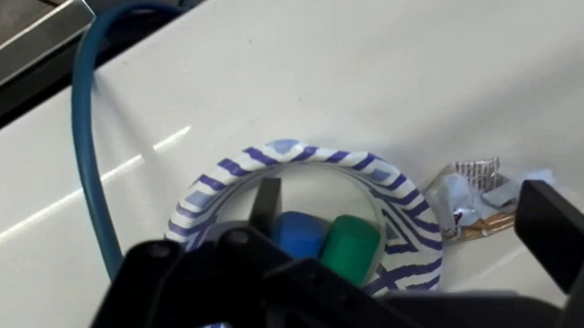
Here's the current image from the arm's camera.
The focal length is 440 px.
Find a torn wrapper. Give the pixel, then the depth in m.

(474, 198), 0.24 meters

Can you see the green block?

Yep

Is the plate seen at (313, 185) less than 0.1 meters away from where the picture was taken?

Nope

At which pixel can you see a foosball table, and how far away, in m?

Not visible

